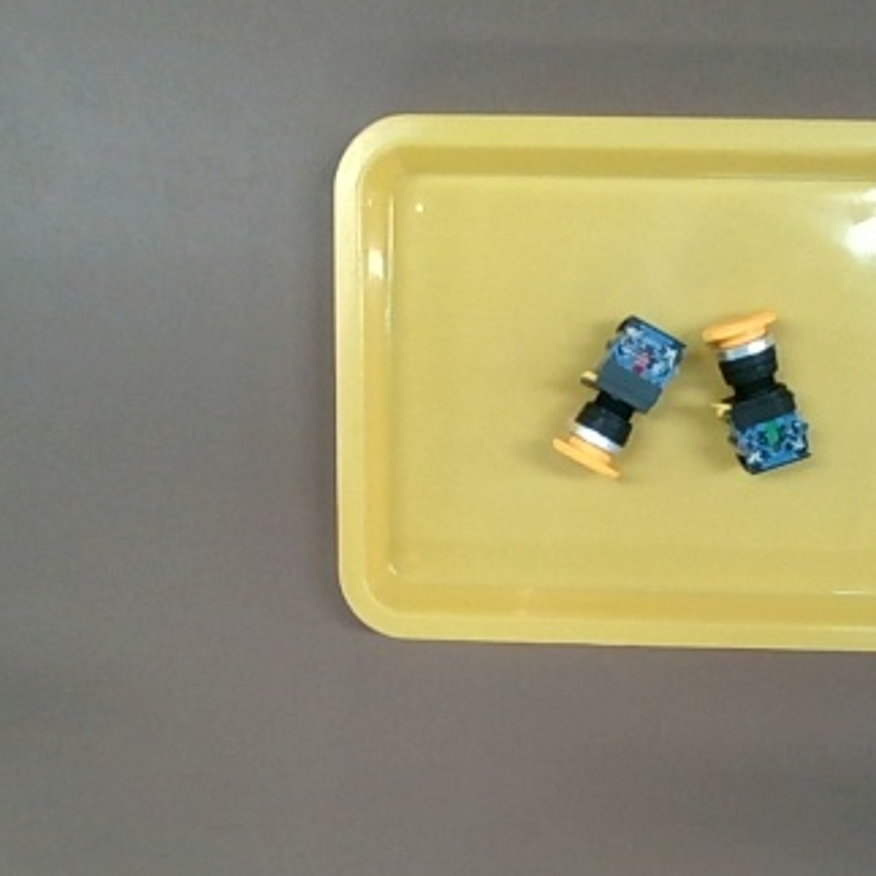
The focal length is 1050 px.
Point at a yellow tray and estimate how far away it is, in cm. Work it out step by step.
Pixel: (500, 242)
Opposite edges: (668, 643), (677, 120)
Apparent size = sqrt((677 - 668)^2 + (643 - 120)^2) = 523 px
Actual size ≈ 26.6 cm
Distance from the camera = focal length * actual size / apparent size = 1050 * 26.6 / 523 = 53.4 cm
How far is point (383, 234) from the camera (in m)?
0.544
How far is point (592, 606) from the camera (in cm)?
57.9
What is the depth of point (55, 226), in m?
0.556
